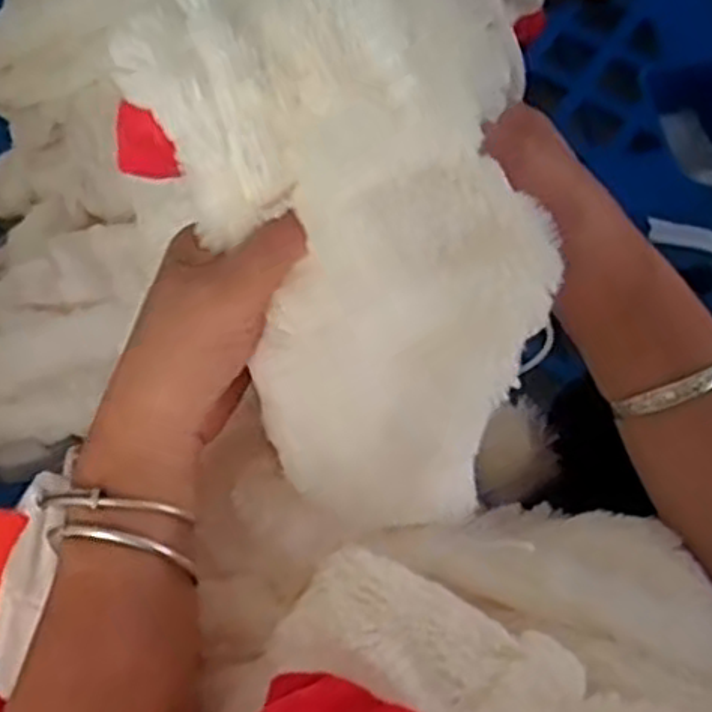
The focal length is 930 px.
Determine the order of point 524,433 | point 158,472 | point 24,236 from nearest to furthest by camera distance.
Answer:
1. point 158,472
2. point 524,433
3. point 24,236

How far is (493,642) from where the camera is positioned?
34.3cm

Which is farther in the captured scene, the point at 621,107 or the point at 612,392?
the point at 621,107

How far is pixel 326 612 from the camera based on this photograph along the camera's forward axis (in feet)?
1.10

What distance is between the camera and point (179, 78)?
344 mm

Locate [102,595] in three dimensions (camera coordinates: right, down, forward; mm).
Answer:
(-97, 91, 360)

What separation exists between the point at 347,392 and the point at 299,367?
2.3cm

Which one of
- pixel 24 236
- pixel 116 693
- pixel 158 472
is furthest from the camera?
pixel 24 236

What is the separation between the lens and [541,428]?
498 mm

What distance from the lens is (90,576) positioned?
362 mm

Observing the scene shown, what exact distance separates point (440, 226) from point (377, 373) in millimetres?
62

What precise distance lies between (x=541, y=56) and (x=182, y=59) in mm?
999

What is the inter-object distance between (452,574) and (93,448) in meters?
0.16

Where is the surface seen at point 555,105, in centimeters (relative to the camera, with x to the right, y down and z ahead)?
(25.8, -32.4, 118.3)

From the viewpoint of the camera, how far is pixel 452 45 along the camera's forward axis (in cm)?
38.8

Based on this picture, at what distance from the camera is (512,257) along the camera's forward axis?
1.202 ft

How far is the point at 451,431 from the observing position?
1.207ft

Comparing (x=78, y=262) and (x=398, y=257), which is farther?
(x=78, y=262)

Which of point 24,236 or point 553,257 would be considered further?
point 24,236

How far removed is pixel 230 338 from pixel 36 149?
33.04 inches

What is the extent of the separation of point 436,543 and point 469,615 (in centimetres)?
6.4

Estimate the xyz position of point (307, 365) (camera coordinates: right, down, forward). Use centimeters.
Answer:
(-2.0, 0.4, 37.5)

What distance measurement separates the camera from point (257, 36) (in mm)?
346
